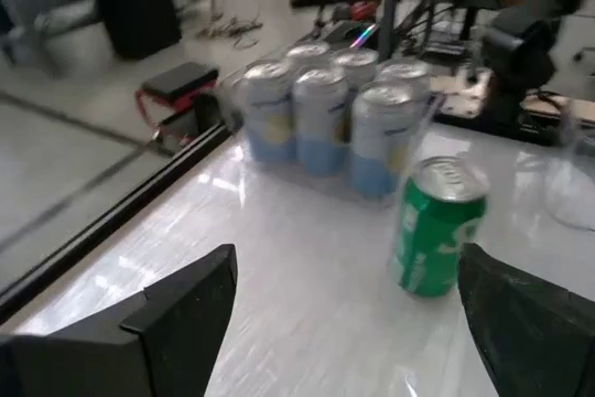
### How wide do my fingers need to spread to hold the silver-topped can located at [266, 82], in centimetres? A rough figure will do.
It measures about 6 cm.

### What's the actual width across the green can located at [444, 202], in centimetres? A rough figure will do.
Around 6 cm, I'd say.

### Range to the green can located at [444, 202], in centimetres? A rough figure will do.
Somewhere near 26 cm.

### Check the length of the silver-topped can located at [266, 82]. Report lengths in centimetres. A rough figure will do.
Roughly 13 cm at its longest.

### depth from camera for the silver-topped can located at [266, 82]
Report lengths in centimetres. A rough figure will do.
Looks like 41 cm.

